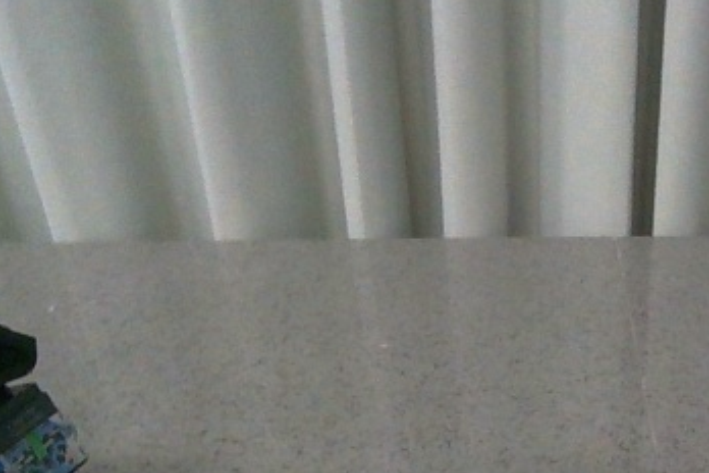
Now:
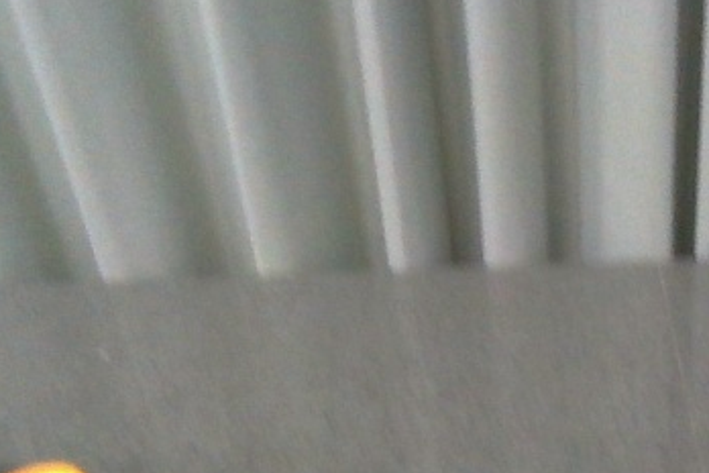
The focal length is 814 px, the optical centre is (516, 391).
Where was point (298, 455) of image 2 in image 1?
[247, 405]
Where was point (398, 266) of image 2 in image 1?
[357, 235]
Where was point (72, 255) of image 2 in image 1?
[23, 218]
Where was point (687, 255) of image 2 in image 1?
[645, 234]
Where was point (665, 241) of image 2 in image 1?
[623, 218]
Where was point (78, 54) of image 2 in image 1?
[33, 6]
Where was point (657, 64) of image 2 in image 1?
[618, 39]
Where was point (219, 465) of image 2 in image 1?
[165, 413]
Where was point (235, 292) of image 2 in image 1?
[190, 255]
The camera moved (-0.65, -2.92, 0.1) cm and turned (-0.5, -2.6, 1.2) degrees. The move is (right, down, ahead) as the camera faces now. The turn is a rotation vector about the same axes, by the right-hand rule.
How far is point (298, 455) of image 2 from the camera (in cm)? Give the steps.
Same point in image 1: (247, 405)
Lens distortion: small
Corrected for the turn = (247, 405) rotated by (0.5, 2.6, -1.2) degrees = (288, 403)
Disparity in y = 403 - 455 = -52 px
Pixels from centre = 403 - 391 = 12 px
Depth = (focal length * move down - pixels from centre * move ahead) / disparity = (814 * (-2.92) - 12 * 0.1) / (-52) = (-2376.88 - 1.2) / (-52) = -2378.08 / (-52) = 45.7 cm
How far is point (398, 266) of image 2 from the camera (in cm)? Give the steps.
Same point in image 1: (357, 235)
Lens distortion: small
Corrected for the turn = (357, 235) rotated by (0.5, 2.6, -1.2) degrees = (392, 232)
Disparity in y = 232 - 266 = -34 px
Pixels from centre = 232 - 391 = -159 px
Depth = (focal length * move down - pixels from centre * move ahead) / disparity = (814 * (-2.92) - (-159) * 0.1) / (-34) = (-2376.88 - (-15.9)) / (-34) = -2360.98 / (-34) = 69.4 cm
